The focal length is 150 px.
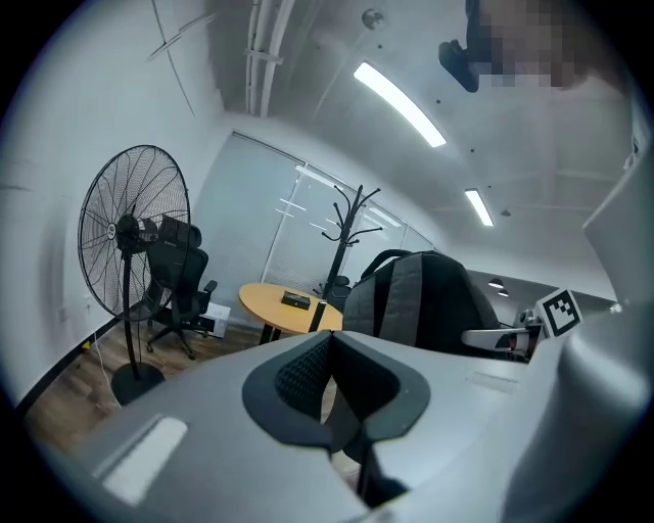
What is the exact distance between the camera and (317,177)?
1.960 metres

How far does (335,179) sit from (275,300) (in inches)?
70.95

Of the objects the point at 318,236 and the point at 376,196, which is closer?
the point at 318,236

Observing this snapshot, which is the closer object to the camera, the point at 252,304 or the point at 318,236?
the point at 252,304

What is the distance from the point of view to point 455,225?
10.924ft

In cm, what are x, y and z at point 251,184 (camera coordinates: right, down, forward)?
(-93.1, -90.9, 165.6)

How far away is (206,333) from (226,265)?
816mm

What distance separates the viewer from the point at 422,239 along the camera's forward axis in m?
3.060

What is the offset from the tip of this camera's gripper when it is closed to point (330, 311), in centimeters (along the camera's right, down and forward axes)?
(1.4, 47.5, 139.1)

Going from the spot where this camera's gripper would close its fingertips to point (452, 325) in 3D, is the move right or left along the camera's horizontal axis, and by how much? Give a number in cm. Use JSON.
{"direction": "right", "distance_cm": 20.5}

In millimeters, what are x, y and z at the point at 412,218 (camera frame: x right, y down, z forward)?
(1686, -820, 2817)

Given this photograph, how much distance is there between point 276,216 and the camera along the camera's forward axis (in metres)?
1.832

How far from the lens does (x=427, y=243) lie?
316.6 cm

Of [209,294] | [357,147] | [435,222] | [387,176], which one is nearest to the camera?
[209,294]

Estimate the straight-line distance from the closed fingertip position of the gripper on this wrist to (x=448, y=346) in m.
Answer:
0.243

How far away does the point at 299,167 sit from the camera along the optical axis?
1.849 metres

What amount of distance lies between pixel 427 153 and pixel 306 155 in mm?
1927

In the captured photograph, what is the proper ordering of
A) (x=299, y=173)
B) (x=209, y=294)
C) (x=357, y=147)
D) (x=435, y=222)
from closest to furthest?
(x=209, y=294)
(x=299, y=173)
(x=357, y=147)
(x=435, y=222)

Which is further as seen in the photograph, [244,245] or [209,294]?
[244,245]

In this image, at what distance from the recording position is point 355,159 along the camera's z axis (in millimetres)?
2128

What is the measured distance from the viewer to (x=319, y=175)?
1.968 meters

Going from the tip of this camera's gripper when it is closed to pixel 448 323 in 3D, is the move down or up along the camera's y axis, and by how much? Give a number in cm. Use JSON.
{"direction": "down", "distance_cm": 5.9}

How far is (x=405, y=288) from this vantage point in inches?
11.23

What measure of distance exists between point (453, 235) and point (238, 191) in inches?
195.04

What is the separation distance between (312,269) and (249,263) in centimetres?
82.4

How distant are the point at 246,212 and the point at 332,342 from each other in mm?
1965

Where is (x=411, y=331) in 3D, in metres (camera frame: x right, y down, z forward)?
(0.153, 0.135, 0.249)
